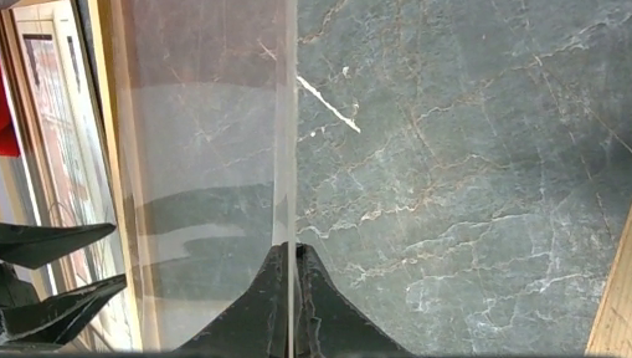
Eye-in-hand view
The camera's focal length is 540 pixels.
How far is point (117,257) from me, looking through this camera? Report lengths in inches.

approximately 18.4 in

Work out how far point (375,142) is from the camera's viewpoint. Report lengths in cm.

approximately 20.3 cm

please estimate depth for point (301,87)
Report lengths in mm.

approximately 228 mm

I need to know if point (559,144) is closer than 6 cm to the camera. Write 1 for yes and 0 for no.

0

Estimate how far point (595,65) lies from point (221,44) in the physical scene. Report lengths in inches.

approximately 7.0 in

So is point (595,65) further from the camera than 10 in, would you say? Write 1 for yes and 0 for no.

0

